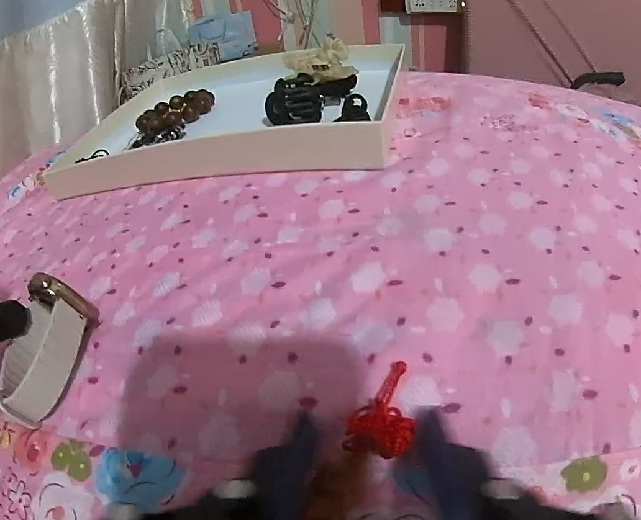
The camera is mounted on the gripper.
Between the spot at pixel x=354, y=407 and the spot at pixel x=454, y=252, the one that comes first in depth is the spot at pixel x=354, y=407.
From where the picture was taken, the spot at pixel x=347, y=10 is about 96.4 cm away.
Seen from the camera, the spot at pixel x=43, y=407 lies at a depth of 13.2 cm.
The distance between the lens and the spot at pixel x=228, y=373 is 14.3 cm.
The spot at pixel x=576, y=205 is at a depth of 18.2 cm.
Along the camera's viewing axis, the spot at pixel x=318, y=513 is 9.8 cm out.
